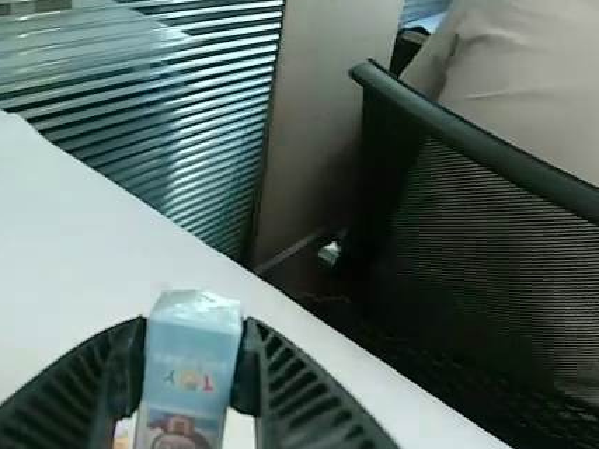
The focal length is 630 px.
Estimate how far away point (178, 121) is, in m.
1.124
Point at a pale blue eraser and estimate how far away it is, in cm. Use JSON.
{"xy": [188, 431], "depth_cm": 13.5}
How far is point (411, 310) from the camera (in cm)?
75.1
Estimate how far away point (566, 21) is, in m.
0.686
